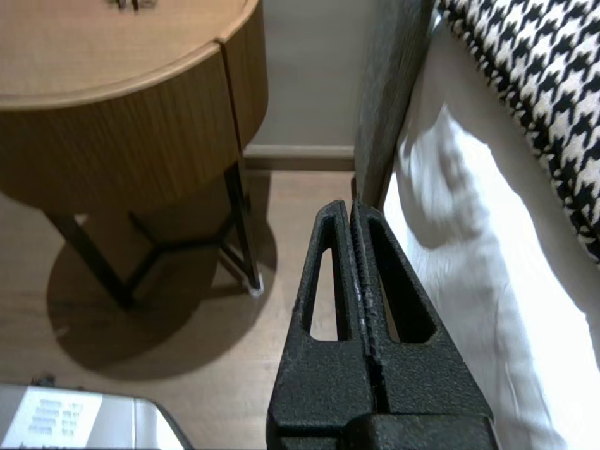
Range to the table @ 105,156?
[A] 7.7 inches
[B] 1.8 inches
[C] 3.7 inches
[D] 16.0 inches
D

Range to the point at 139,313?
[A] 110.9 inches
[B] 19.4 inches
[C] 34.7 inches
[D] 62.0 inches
C

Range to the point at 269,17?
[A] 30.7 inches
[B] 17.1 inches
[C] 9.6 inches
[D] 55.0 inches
A

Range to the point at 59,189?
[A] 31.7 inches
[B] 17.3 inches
B

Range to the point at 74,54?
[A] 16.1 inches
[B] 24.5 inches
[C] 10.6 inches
A

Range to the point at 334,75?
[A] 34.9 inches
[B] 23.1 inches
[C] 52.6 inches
A

